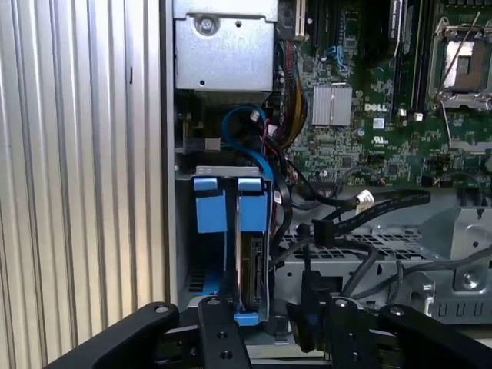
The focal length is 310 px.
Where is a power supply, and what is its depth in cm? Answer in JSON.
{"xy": [223, 51], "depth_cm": 19.3}
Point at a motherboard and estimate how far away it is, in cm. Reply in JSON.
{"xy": [362, 123], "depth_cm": 35.0}
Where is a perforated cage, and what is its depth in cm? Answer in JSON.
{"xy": [415, 244], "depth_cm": 34.1}
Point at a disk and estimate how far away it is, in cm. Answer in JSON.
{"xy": [250, 270], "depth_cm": 23.2}
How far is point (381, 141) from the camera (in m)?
0.355
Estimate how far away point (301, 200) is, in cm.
36.0
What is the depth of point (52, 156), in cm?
35.0
